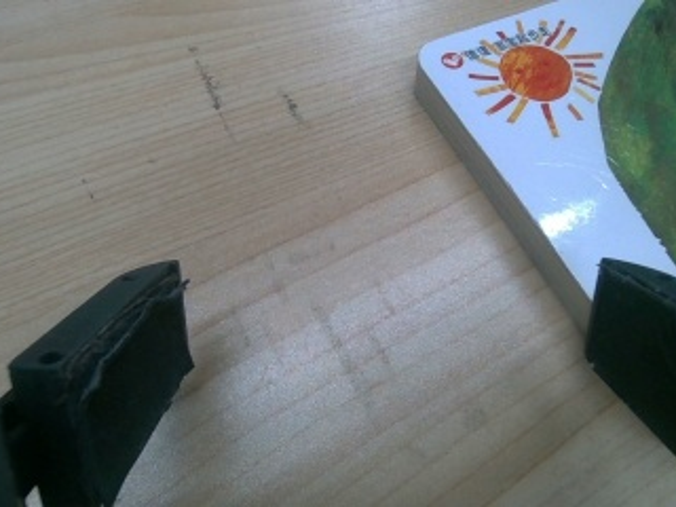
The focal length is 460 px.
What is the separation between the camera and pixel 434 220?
0.420ft

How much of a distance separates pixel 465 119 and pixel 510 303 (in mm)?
53

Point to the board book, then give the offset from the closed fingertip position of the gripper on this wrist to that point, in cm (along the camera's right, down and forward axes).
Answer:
(628, 127), offset (7.3, -4.3, 1.6)

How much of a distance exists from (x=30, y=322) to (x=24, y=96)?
76mm

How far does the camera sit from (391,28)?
0.16 m

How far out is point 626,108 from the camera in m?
0.13

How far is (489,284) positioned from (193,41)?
12.4cm

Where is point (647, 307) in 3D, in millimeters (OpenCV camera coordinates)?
(52, 9, 77)

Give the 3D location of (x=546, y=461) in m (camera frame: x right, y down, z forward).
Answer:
(0.047, 0.047, 0.102)

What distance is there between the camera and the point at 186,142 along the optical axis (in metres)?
0.14

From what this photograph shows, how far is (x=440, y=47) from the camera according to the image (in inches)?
5.53

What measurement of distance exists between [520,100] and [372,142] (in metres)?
0.04

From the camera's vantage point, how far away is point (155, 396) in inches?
2.98

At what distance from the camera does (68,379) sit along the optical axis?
0.06 m

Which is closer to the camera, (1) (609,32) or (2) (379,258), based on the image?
(2) (379,258)

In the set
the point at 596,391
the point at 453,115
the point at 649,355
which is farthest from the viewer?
the point at 453,115

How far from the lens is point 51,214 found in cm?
12.4

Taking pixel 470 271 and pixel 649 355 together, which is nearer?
pixel 649 355
